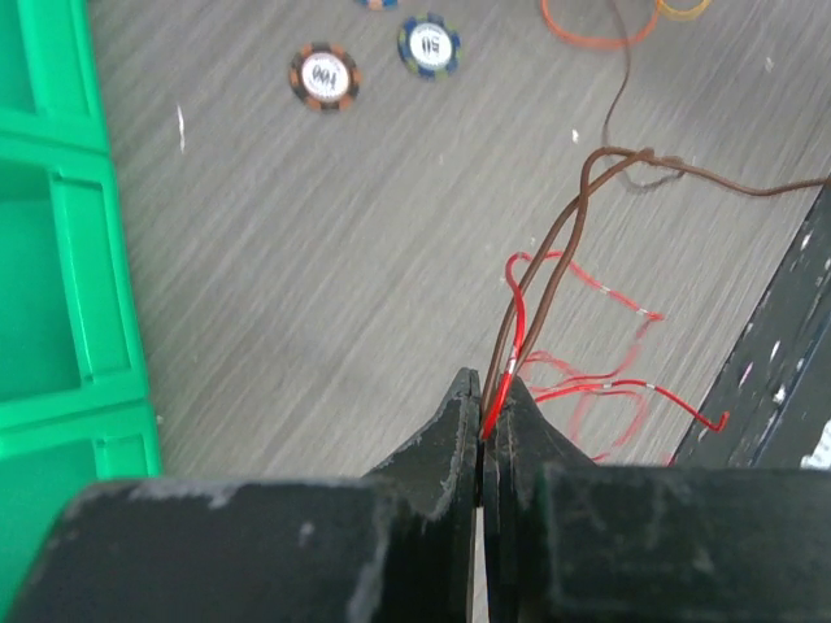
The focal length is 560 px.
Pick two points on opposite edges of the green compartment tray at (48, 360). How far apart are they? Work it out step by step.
True size ≈ 11.9 cm
Opposite edges: (49, 146), (49, 418)
Apparent size = 418 − 146 = 272 px
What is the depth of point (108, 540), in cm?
3.1
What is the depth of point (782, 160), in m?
0.44
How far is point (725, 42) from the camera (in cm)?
42.9
